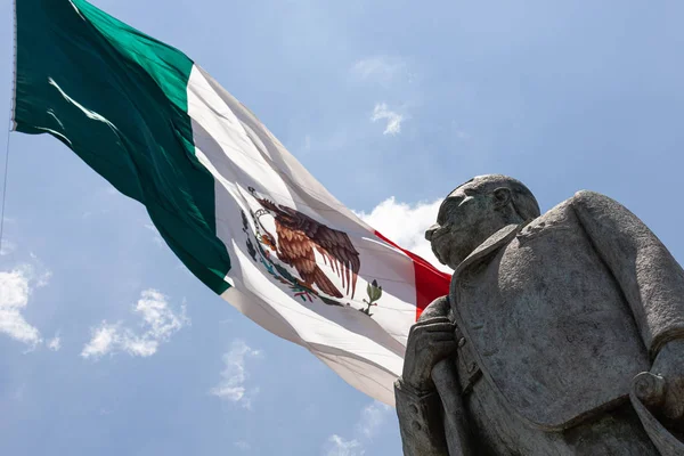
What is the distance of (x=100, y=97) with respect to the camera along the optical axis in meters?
10.7

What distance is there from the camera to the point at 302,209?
420 inches

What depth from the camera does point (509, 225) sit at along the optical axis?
4.98 metres

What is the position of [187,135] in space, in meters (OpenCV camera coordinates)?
(-1.92, -1.16, 10.74)

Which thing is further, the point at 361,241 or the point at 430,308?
the point at 361,241

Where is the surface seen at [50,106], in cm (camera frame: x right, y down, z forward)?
(-341, -142, 1012)

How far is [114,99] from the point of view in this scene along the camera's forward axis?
10.7 metres

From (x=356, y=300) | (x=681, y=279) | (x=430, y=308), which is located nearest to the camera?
(x=681, y=279)

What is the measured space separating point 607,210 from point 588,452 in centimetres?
126

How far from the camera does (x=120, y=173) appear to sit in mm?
9977

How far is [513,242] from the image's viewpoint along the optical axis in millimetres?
4586

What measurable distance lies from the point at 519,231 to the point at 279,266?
18.2 ft

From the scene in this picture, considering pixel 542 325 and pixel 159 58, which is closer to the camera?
pixel 542 325

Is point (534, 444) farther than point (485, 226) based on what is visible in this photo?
No

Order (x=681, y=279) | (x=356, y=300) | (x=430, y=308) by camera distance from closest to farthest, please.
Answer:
(x=681, y=279)
(x=430, y=308)
(x=356, y=300)

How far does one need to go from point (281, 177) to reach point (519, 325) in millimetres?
6920

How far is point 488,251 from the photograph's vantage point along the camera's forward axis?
4.62 m

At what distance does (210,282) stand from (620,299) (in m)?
6.18

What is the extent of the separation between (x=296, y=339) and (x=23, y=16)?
17.3ft

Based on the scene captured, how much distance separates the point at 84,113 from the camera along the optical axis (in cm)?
1022

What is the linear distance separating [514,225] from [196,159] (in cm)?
640

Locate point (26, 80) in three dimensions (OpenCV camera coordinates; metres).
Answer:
(-3.71, -1.74, 10.16)

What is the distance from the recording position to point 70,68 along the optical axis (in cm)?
1077
